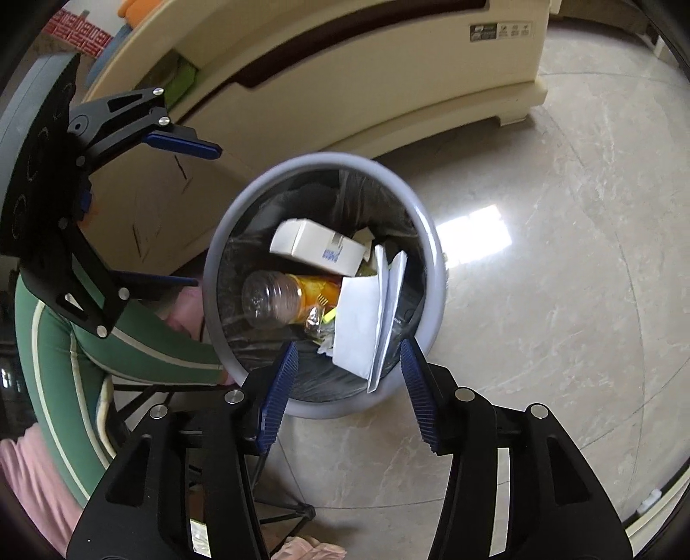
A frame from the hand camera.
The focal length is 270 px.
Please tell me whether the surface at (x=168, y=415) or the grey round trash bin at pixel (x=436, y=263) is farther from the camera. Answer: the grey round trash bin at pixel (x=436, y=263)
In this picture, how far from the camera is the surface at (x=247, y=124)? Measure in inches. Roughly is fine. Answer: approx. 11 in
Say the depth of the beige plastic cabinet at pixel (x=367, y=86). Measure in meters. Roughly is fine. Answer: approx. 0.27 m
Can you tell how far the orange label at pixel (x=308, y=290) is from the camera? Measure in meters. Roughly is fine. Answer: approx. 0.29 m
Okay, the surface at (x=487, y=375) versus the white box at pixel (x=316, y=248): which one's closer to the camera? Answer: the white box at pixel (x=316, y=248)
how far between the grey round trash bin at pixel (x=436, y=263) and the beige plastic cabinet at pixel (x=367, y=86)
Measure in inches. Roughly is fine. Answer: approx. 10 in
